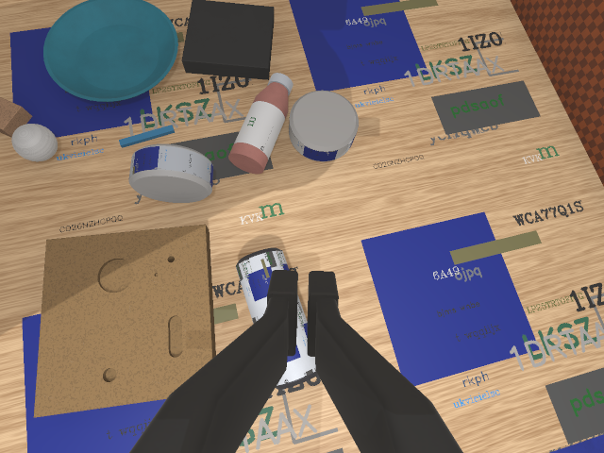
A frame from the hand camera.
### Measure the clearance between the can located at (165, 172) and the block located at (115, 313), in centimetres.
Approximately 3 cm.

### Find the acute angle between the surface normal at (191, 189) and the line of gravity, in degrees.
Approximately 90 deg.

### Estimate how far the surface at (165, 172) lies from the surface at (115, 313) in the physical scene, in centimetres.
Approximately 15 cm.

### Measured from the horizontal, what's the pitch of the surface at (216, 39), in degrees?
Approximately 0 deg.

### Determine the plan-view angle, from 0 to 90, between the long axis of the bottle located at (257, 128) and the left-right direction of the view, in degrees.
Approximately 71 deg.

